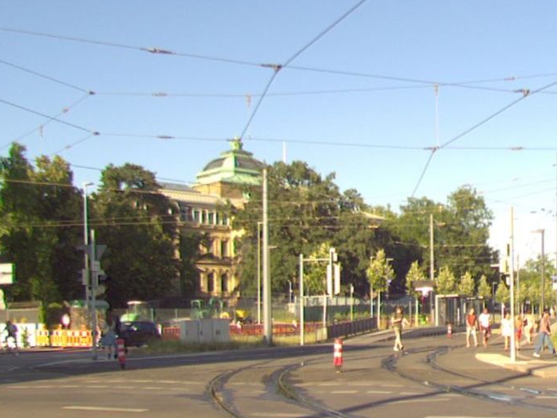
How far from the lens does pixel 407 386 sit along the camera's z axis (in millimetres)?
16793

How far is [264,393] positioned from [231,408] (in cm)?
230

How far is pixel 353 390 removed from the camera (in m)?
16.1

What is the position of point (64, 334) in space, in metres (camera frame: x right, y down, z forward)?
(-13.67, 8.17, 57.15)

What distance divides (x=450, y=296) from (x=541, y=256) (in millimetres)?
45457

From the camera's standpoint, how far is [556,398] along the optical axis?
13413 mm

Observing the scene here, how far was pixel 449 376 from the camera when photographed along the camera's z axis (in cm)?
1949

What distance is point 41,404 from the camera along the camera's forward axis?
50.6 ft

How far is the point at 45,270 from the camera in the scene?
86158 mm

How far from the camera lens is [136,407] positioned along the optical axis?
47.3 feet

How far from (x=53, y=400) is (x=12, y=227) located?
239ft

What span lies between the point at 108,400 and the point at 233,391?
2689mm

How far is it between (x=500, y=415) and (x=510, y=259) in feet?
41.2

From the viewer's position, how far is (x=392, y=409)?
1249 cm

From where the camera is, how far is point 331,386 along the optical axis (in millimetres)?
17182

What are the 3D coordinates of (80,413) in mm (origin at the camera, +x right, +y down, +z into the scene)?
(-3081, 3201, 13633)

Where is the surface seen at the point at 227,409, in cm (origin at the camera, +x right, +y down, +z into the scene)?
(-84, 332, 1406)
